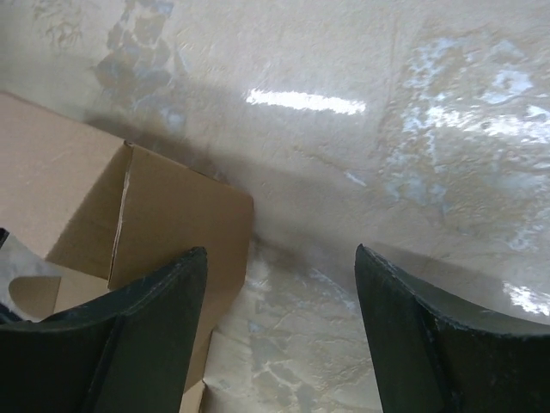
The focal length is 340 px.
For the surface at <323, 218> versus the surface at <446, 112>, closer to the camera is the surface at <446, 112>.
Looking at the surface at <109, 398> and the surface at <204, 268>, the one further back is the surface at <204, 268>.
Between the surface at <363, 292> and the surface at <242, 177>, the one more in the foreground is the surface at <363, 292>.
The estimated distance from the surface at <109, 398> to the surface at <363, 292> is 9.2cm.
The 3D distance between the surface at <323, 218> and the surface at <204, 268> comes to 6.9cm.
